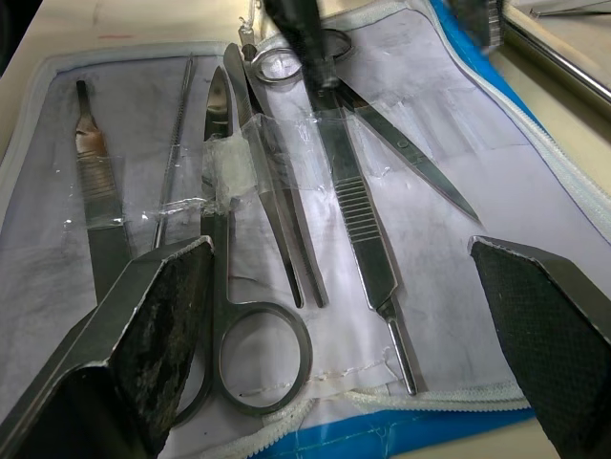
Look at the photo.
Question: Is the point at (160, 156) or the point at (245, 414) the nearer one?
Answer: point at (245, 414)

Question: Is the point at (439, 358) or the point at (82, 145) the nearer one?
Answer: point at (439, 358)

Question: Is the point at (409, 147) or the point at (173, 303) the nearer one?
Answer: point at (173, 303)

